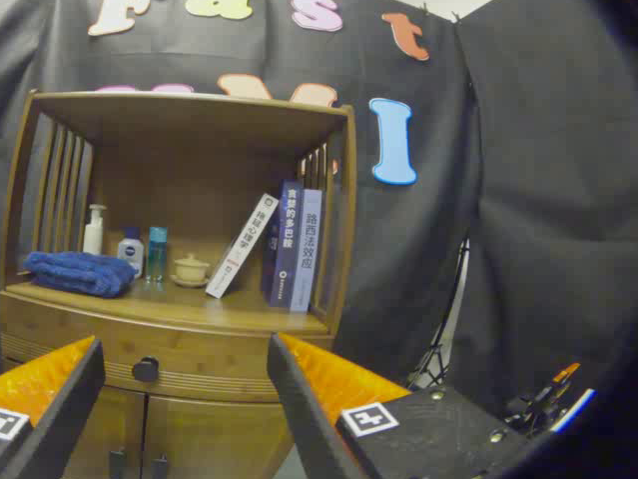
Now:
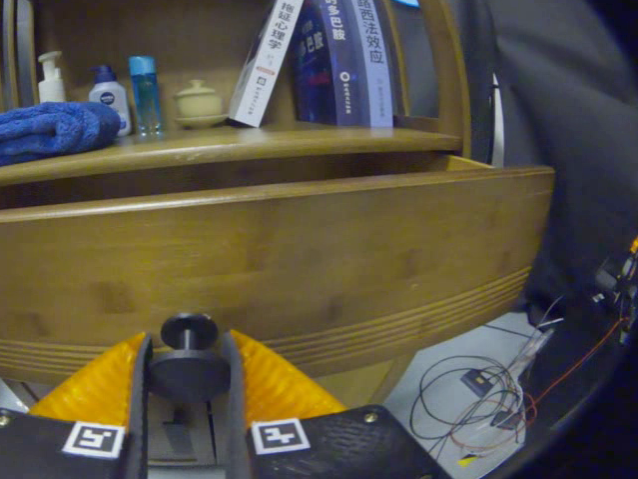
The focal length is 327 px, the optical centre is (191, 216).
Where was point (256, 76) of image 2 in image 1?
[225, 265]
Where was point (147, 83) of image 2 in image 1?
[158, 249]
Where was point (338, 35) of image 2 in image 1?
[287, 243]
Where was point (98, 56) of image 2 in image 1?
[130, 207]
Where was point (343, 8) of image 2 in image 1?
[298, 222]
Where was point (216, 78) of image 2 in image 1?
[208, 248]
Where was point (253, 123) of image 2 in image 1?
[217, 295]
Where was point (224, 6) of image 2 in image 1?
[227, 191]
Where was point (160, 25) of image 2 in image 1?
[181, 197]
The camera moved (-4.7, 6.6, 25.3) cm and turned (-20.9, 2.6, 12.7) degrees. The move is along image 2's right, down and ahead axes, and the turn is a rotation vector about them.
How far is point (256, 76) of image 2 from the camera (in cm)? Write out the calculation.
In image 1: (225, 265)
Lens distortion: too large to triangulate
Depth by eye: about 37.5 cm
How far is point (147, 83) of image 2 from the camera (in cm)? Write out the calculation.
In image 1: (158, 249)
Lens distortion: too large to triangulate
Depth by eye: about 45.7 cm
